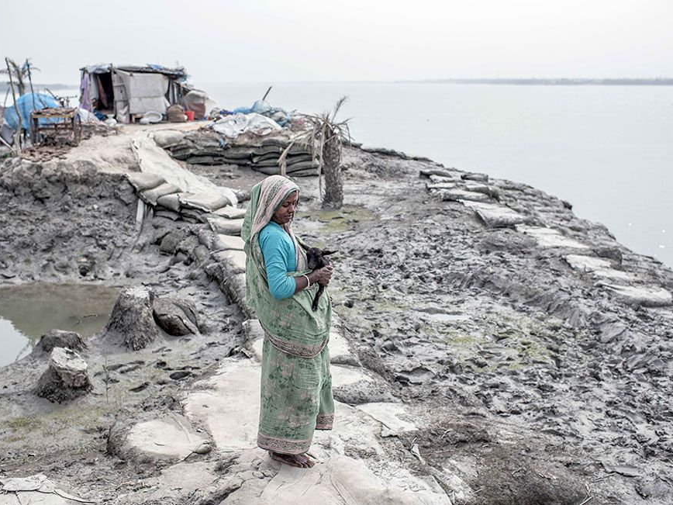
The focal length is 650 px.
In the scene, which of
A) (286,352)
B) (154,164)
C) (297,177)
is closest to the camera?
(286,352)

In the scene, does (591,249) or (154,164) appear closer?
(591,249)

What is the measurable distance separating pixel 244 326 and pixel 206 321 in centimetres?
76

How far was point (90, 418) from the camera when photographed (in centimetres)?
458

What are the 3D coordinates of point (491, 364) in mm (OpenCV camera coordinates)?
(1315, 955, 5501)

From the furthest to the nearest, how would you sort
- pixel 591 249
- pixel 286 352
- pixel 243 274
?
1. pixel 591 249
2. pixel 243 274
3. pixel 286 352

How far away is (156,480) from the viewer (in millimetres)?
3356

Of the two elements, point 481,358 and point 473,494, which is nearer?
point 473,494

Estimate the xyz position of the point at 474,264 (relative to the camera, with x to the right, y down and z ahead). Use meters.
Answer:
(1.65, 0.15, 7.71)

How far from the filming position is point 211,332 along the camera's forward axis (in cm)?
621

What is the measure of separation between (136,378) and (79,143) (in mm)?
7514

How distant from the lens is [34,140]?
42.7ft

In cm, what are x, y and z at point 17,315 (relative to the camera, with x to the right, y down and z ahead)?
(-360, 71, 732)

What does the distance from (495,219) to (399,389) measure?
4.97m

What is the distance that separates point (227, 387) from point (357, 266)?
3.77 meters

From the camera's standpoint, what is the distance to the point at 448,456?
12.6 feet

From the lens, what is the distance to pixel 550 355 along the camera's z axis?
18.5ft

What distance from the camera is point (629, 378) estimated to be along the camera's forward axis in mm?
5166

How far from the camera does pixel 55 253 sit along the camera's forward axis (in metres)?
8.82

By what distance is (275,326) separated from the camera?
3.15m

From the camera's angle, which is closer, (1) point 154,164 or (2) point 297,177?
(1) point 154,164

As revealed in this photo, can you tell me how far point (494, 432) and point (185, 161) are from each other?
1037 cm

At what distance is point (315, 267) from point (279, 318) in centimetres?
31
